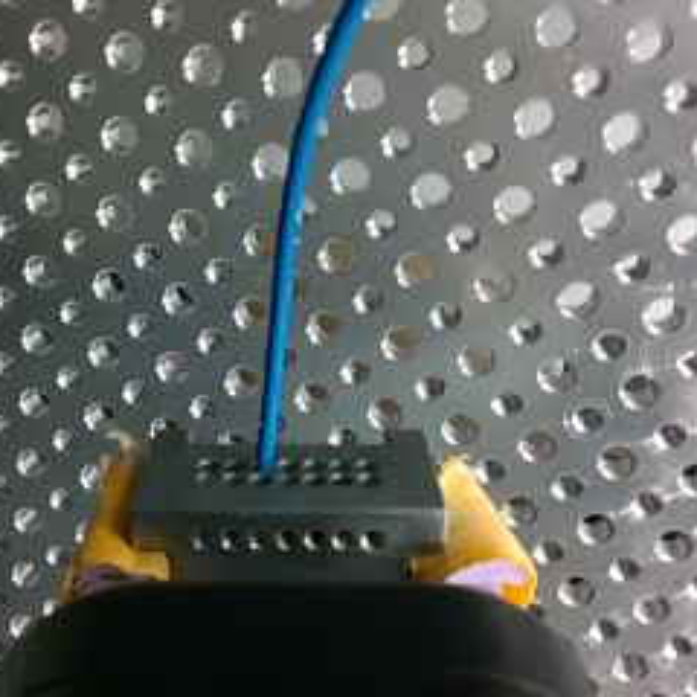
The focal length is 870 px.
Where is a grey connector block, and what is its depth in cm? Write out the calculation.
Pixel: (326, 521)
Endpoints: (135, 506), (442, 506)
Apparent size = 442 − 135 = 307 px
True size ≈ 4.1 cm
Depth = focal length × true size / apparent size = 870 × 4.1 / 307 = 11.6 cm
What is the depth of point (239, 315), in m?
0.236
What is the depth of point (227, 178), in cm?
22.2
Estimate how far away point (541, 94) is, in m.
0.201
